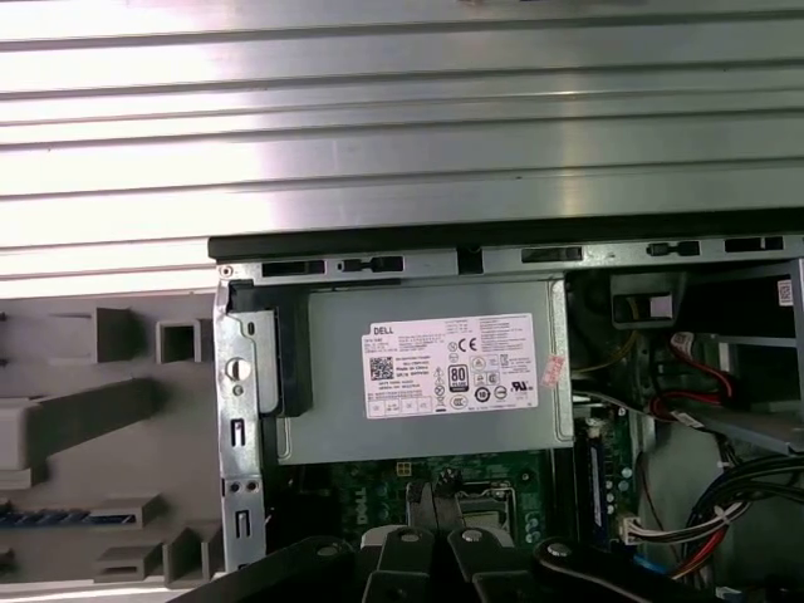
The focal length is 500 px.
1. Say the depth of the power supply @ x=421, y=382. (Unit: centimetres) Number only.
22.2
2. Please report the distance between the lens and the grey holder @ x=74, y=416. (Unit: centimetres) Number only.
27.4
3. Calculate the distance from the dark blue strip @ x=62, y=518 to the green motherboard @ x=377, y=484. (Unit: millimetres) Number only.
224
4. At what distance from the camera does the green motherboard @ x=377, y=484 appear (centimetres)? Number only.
35.8
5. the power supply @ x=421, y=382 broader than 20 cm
No
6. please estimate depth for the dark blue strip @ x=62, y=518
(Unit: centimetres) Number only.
34.8
